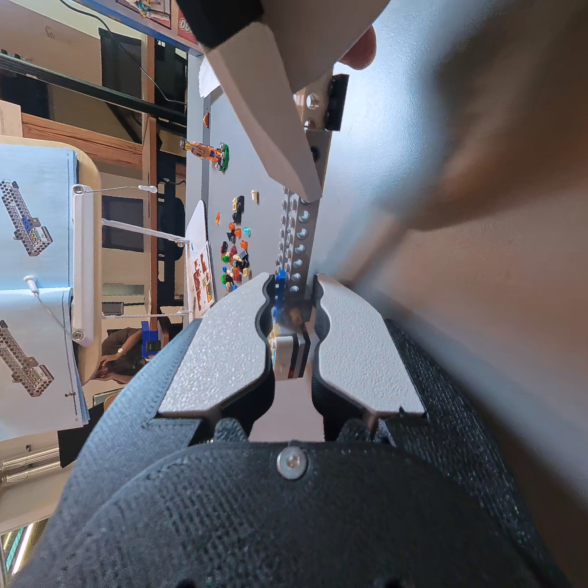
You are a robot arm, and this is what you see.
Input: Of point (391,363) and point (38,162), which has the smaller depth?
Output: point (391,363)
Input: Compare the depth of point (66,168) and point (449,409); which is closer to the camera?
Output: point (449,409)
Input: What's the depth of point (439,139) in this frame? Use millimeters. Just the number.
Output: 98
